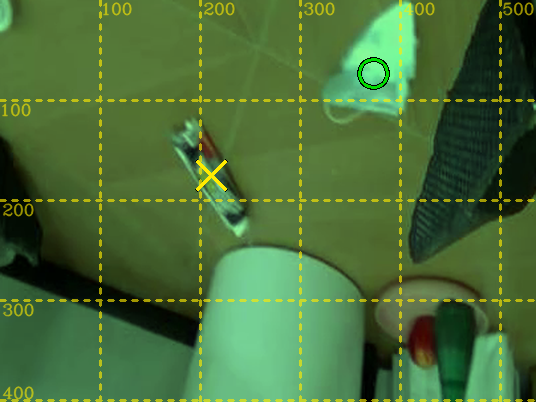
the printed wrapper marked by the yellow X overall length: 19.4 centimetres
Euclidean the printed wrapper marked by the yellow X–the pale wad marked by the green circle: 29.0 centimetres
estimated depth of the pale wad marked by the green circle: 47.5 centimetres
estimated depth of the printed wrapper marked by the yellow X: 67.1 centimetres
